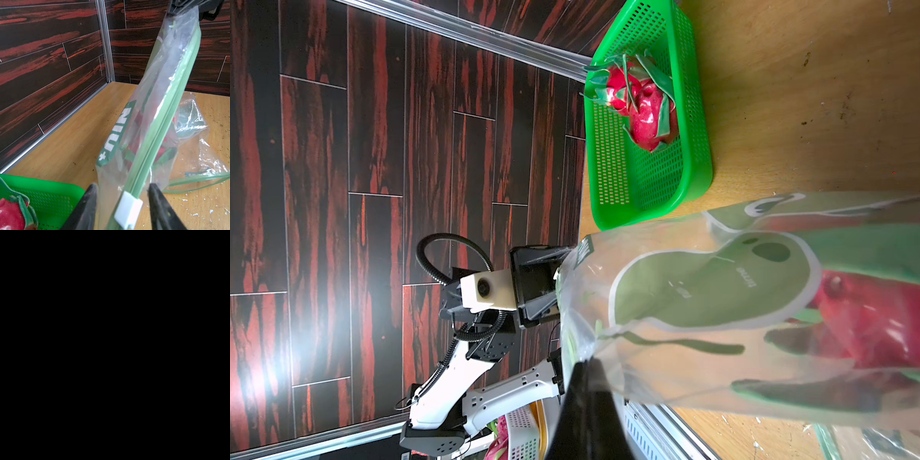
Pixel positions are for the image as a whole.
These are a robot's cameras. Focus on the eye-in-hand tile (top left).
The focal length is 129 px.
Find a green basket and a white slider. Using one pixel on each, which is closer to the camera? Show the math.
Green basket: pixel (50, 183), depth ≈ 25.6 cm
White slider: pixel (128, 211), depth ≈ 8.1 cm
Comparison: 8.1 < 25.6
Answer: white slider
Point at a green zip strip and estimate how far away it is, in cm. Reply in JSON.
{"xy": [166, 111], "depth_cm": 10.3}
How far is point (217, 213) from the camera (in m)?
0.270
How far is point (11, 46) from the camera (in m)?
0.372
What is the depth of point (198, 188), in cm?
31.0
